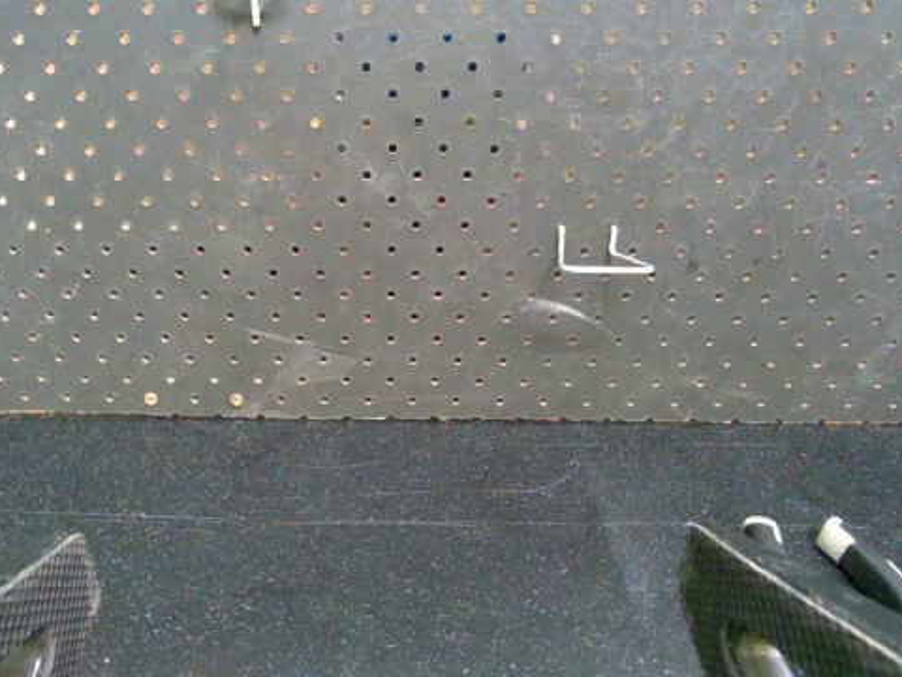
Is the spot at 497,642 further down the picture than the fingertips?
Yes.
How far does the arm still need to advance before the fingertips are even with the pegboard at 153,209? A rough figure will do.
9in or so.
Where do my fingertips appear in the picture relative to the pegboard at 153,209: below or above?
The fingertips appear below the pegboard at 153,209 in the picture.
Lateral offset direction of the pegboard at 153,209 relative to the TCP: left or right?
Pretty sure it's left.
